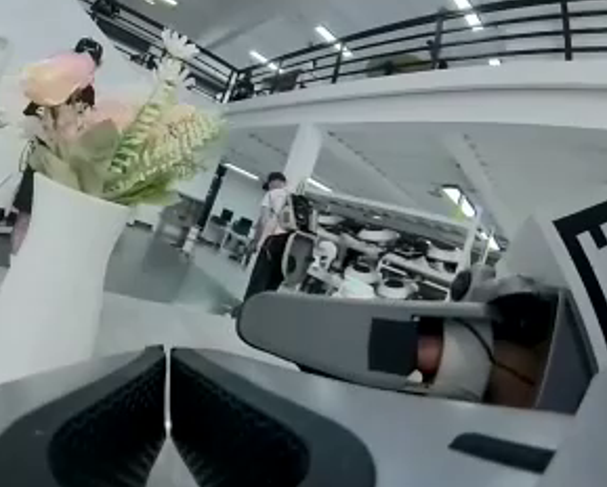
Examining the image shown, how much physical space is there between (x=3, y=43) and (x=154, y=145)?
374.8cm

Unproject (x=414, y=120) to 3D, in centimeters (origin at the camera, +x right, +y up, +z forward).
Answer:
(108.1, 108.5, 298.9)

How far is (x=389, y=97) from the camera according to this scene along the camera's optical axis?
3199 mm

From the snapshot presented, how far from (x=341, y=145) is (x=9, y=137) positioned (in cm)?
450.2

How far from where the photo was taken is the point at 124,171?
17.6 centimetres

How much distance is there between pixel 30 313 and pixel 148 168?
13.0 centimetres

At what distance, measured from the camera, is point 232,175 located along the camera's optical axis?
6931 millimetres

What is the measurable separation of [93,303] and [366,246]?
10.453ft

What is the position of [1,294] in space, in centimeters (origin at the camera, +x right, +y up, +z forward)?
(-20.0, -4.5, 15.2)

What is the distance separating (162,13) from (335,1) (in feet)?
15.515

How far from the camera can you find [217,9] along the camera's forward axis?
6699 mm

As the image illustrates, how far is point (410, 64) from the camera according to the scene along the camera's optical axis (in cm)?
344.6

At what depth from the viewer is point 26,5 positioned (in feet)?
6.133

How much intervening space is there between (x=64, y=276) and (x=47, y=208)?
1.87 inches

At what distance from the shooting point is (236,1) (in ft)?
20.382

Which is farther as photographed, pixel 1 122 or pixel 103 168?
pixel 1 122

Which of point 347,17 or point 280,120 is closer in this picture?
point 280,120

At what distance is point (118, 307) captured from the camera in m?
0.563

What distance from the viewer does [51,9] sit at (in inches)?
82.82

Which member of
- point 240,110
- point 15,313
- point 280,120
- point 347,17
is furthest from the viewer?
point 347,17

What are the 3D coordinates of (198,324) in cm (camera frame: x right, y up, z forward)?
(-22.8, -19.1, 70.2)

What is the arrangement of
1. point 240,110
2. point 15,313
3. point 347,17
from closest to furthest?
point 15,313 < point 240,110 < point 347,17

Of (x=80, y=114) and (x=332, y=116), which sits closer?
(x=80, y=114)
